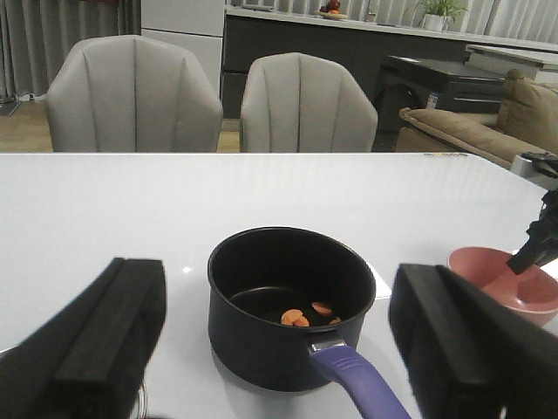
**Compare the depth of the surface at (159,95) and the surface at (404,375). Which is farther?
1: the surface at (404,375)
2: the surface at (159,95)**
2: the surface at (159,95)

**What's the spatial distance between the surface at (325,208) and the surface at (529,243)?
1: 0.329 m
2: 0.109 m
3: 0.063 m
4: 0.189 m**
1: 0.329 m

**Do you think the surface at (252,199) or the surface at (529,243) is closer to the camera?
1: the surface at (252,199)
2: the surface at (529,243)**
2: the surface at (529,243)

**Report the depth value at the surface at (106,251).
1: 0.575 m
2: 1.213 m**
1: 0.575 m

